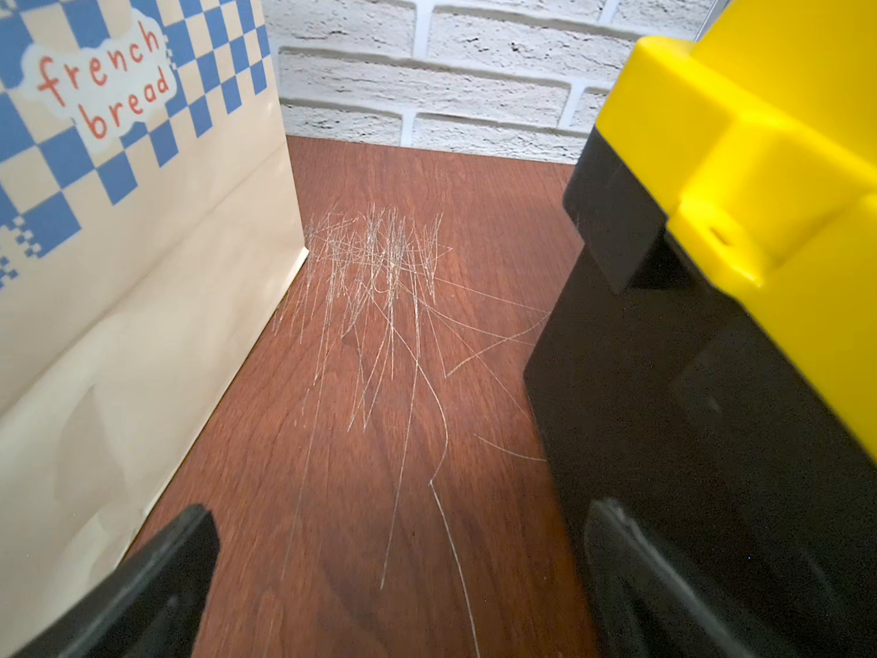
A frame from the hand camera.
Q1. The white bag near (45, 261) is the target. Which way does the yellow-and-black toolbox near (774, 261) have to move in the image to reach it, right or left?
A1. left

Q2. Moving forward 8.7 centimeters, would the gripper's fingertips stop short of the white bag near (45, 261)? (Y/N)
A2. N

